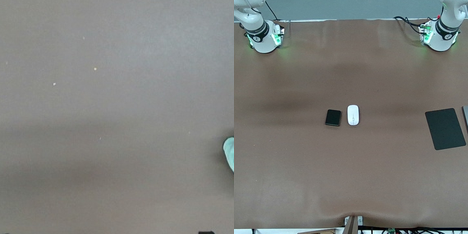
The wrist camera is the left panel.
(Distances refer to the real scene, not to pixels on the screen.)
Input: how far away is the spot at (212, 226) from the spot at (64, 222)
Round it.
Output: roughly 0.30 m
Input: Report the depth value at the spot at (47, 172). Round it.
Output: roughly 0.64 m
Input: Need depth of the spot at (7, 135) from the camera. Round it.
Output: roughly 0.63 m
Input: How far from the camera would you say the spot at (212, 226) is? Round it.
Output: roughly 0.64 m
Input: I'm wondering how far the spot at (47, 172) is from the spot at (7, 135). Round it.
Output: roughly 0.11 m
